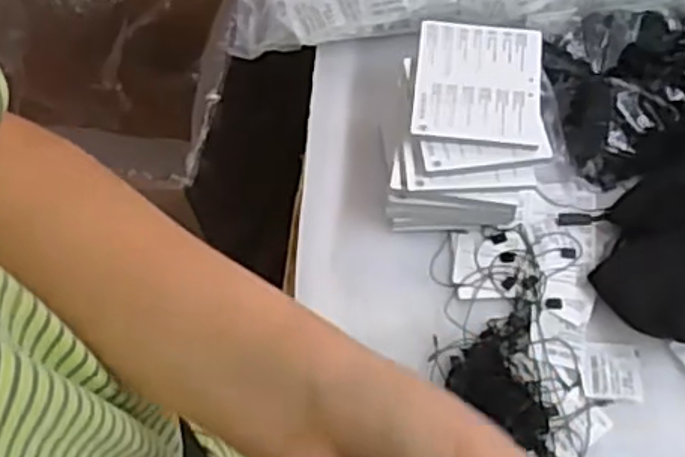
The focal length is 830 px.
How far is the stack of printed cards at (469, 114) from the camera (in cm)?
61.9
